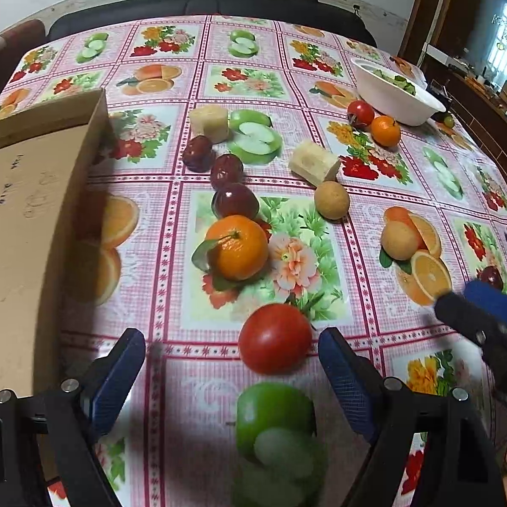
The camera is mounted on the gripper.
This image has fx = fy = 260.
Please say whether the white bowl at pixel (388, 98) appears left or right of the round brown fruit at pixel (228, 169) in the photo.
right

For a robot that picked up the white bowl at pixel (388, 98), which way would it carry it to reach the red tomato at pixel (275, 337), left or right in the frame?
left

Is the red tomato at pixel (275, 337) less broad than 60 millimetres?
Yep.

How does the red tomato at pixel (275, 337) compare with the round brown fruit at pixel (228, 169) in distance from the camera? Answer closer or farther.
closer

Compared to the white bowl at pixel (388, 98), is the red tomato at pixel (275, 337) down or up on screen?
down

The red tomato at pixel (275, 337) stays put; to reach it, must the white bowl at pixel (388, 98) move farther from the camera or closer to it?
closer

To land on the red tomato at pixel (275, 337), should the round brown fruit at pixel (228, 169) move up or down on screen?
down

